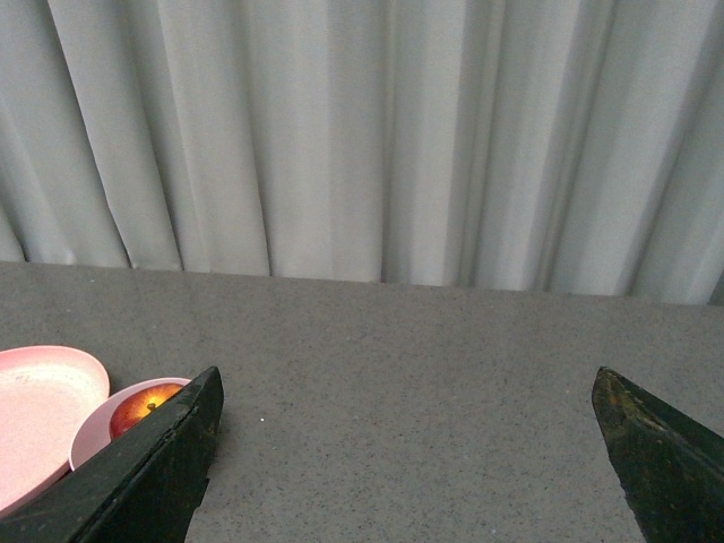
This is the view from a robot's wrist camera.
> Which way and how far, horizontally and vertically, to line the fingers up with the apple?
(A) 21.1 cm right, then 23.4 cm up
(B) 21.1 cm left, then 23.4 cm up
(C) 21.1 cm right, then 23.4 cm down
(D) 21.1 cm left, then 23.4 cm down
D
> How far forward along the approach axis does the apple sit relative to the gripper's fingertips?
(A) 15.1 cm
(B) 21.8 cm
B
